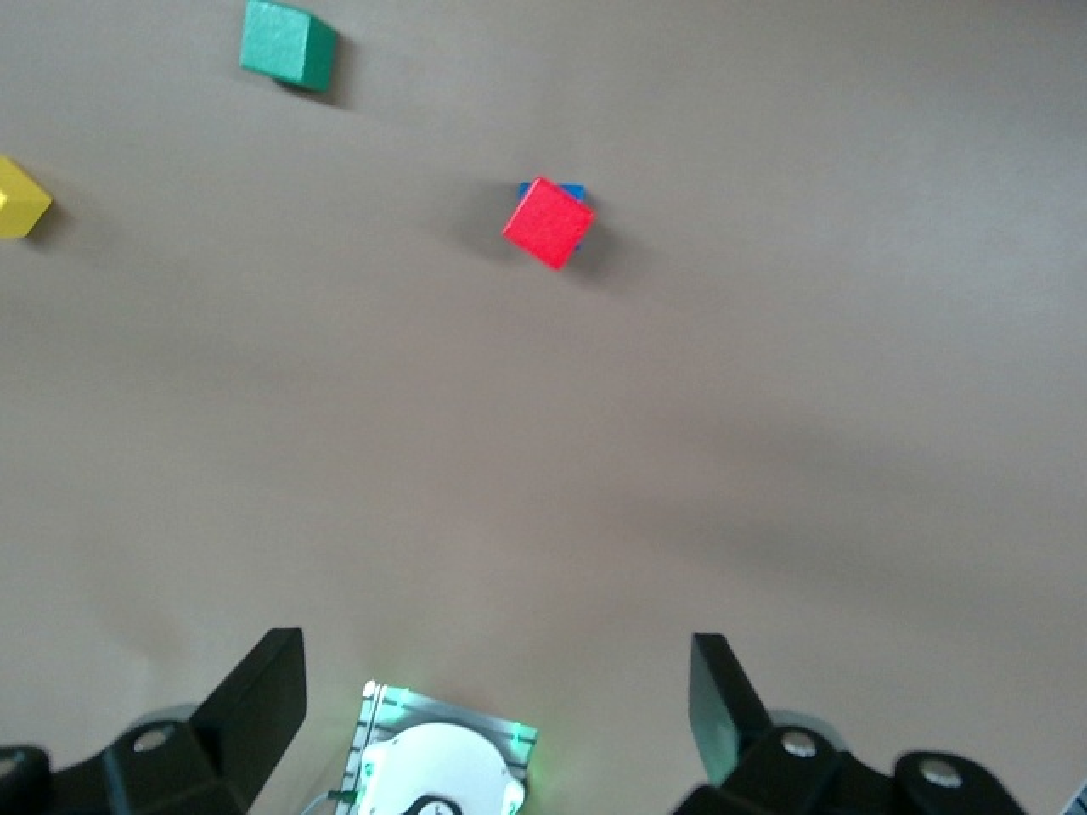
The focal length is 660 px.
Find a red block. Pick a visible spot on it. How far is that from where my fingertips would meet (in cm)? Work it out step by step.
Where the fingertips would meet: pixel (504, 649), depth ≈ 16.4 cm
Red block: pixel (549, 221), depth ≈ 46.6 cm
Forward = object depth - fingertip depth = 46.6 - 16.4 = 30.2 cm
Right of the fingertips ≈ 1.2 cm
Down from the fingertips ≈ -19.4 cm
Distance = √(forward² + right² + down²) = √(30.2² + 1.2² + (-19.4)²) = 35.9 cm
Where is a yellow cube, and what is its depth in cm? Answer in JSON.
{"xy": [21, 213], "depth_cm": 55.3}
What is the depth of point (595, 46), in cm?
51.6
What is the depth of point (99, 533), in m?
0.674
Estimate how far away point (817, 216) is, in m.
0.545
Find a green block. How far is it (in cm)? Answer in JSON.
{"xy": [289, 46], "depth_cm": 47.8}
